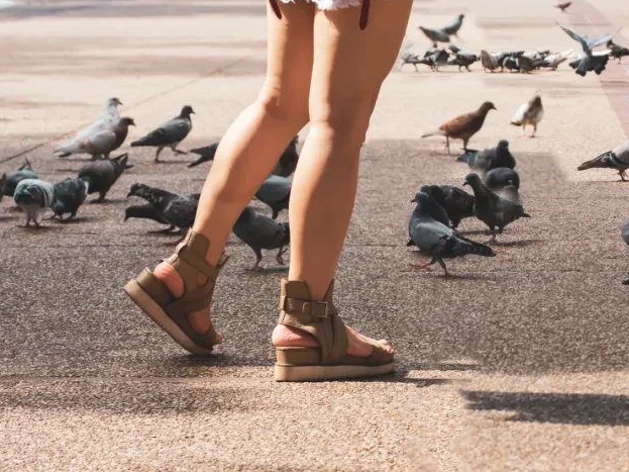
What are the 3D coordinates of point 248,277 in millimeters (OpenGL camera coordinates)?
(-252, -159, -6435)

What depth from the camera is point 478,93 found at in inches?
548

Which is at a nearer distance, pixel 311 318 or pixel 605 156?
pixel 311 318

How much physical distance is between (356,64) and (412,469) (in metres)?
1.25

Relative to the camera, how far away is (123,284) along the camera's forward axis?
20.5ft

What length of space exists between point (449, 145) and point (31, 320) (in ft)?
17.1

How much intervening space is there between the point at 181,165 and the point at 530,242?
313 centimetres

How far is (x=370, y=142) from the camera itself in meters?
10.6

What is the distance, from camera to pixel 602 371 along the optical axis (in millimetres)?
4803

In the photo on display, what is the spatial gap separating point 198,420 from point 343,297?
166 centimetres

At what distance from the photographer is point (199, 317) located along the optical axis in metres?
4.94

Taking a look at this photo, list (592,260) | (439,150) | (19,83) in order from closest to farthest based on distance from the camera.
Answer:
(592,260) → (439,150) → (19,83)

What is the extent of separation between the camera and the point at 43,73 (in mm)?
15453

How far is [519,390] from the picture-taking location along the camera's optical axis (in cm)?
460

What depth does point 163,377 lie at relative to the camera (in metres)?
4.80

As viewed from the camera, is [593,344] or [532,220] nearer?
[593,344]

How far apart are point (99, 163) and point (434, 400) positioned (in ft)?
13.7

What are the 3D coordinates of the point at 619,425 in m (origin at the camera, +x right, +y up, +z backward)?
(0.77, -0.47, -4.23)

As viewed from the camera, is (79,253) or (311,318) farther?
(79,253)

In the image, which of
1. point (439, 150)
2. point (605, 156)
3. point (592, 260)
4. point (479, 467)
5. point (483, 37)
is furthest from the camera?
point (483, 37)

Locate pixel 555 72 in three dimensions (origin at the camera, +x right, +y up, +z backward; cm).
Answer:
(229, 156, -1594)

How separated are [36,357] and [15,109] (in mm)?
7608

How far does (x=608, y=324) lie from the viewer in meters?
5.44
